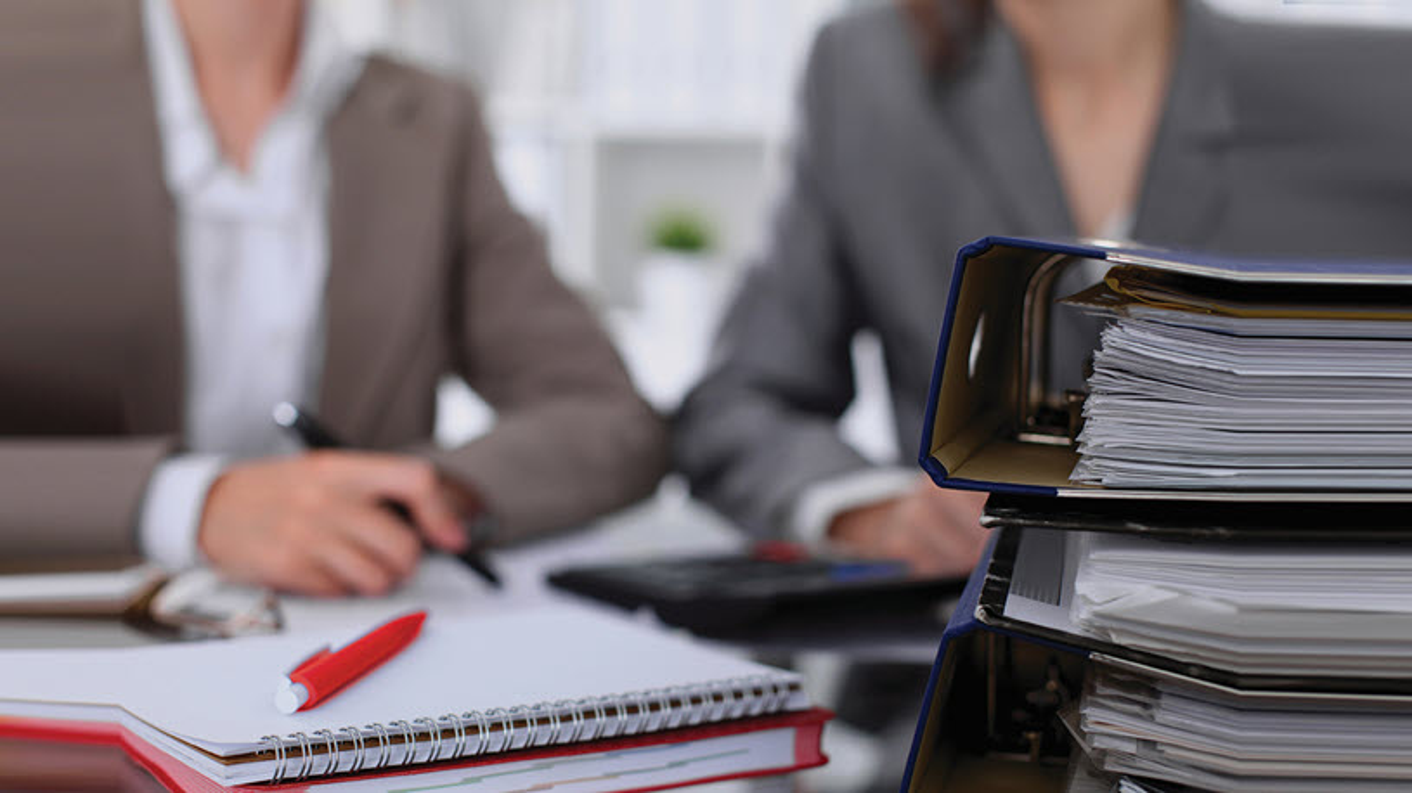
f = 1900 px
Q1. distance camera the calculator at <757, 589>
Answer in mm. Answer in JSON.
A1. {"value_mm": 865}

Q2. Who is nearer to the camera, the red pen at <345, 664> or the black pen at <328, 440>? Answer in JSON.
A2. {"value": "red pen"}

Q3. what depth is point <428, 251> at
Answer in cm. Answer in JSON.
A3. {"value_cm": 123.7}

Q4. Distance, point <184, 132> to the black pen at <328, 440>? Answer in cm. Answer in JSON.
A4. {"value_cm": 30.9}

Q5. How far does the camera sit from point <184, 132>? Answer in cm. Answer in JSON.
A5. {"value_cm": 118.1}

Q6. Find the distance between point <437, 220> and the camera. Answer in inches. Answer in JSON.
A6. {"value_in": 49.0}

